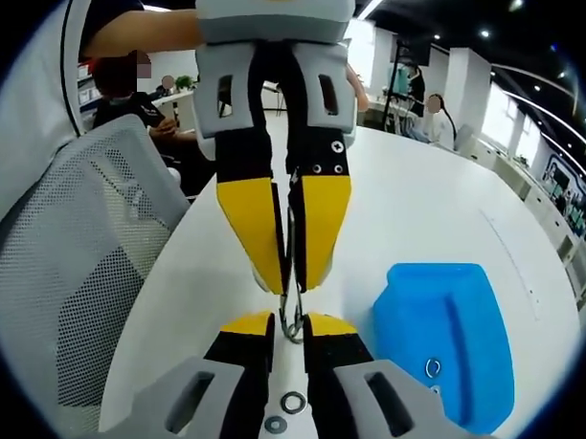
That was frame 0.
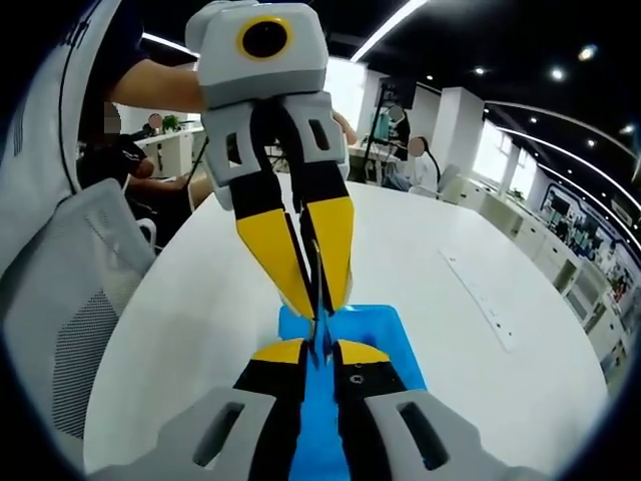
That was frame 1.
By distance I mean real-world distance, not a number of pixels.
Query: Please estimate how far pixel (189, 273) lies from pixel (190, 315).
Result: around 81 mm
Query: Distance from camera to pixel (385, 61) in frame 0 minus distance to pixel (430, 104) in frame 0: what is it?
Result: around 1196 mm
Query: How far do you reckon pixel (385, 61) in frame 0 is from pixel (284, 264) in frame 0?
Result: around 4474 mm
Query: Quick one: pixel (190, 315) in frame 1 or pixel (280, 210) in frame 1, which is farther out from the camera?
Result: pixel (190, 315) in frame 1
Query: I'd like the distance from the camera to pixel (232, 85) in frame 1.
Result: around 88 mm
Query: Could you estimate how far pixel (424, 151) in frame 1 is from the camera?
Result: around 1937 mm
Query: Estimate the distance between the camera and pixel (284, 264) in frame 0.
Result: around 81 mm
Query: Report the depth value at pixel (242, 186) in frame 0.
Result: around 73 mm
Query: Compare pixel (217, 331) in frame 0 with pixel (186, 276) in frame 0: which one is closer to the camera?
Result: pixel (217, 331) in frame 0
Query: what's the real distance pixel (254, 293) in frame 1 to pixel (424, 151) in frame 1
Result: around 2308 mm
